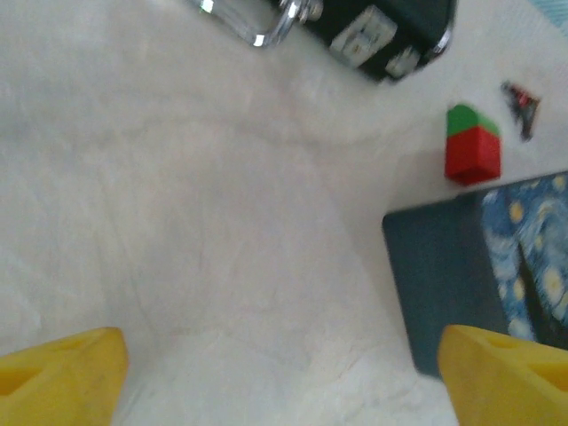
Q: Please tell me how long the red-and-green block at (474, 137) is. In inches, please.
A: I'd say 2.6 inches.
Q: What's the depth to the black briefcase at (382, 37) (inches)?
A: Its depth is about 9.0 inches.
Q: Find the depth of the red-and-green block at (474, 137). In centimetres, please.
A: 29.0 centimetres.
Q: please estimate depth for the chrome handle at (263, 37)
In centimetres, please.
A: The chrome handle at (263, 37) sits about 22.4 centimetres away.
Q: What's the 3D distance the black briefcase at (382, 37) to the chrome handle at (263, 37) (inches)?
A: approx 3.1 inches
